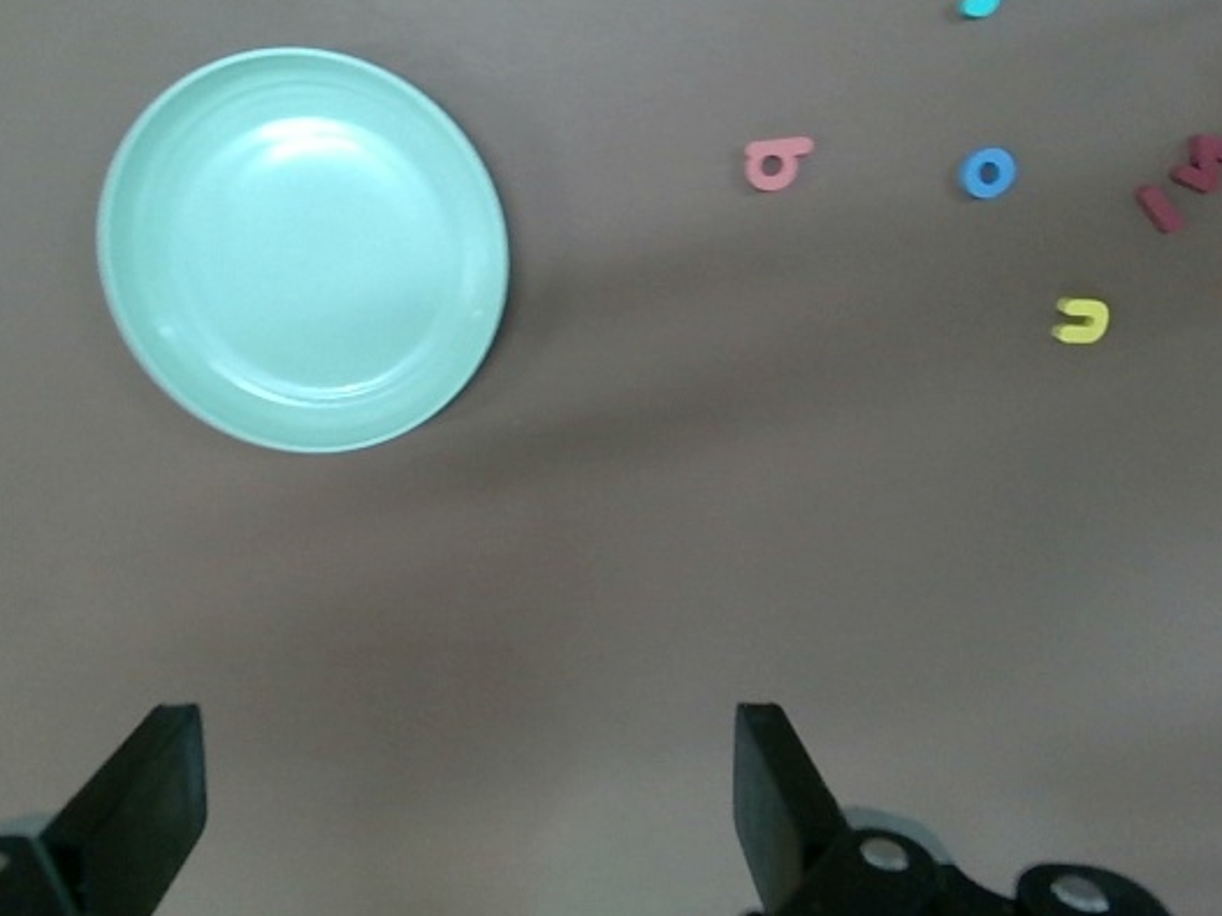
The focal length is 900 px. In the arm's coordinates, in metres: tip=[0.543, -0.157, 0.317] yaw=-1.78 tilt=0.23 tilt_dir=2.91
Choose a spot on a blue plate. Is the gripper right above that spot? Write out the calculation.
Blue plate: pixel (302, 228)
Spot straight below the gripper: (511, 311)
Gap right in the picture ~ -0.104 m
Gap up in the picture ~ 0.046 m
Picture right, in the arm's axes = (cos(yaw), sin(yaw)) = (cos(-1.78), sin(-1.78)) = (-0.208, -0.978)
Picture up, in the arm's axes = (-sin(yaw), cos(yaw)) = (0.978, -0.208)
Move = gap right * picture right + gap up * picture up = -0.104 * (-0.208, -0.978) + 0.046 * (0.978, -0.208) = (0.067, 0.092) m
Target = tip + move = (0.543, -0.157) + (0.067, 0.092) = (0.610, -0.065) m
Length of the move = sqrt(0.067**2 + 0.092**2) = 0.114 m
Lined up (within 0.02 m)? 0.114 >= 0.02, so no
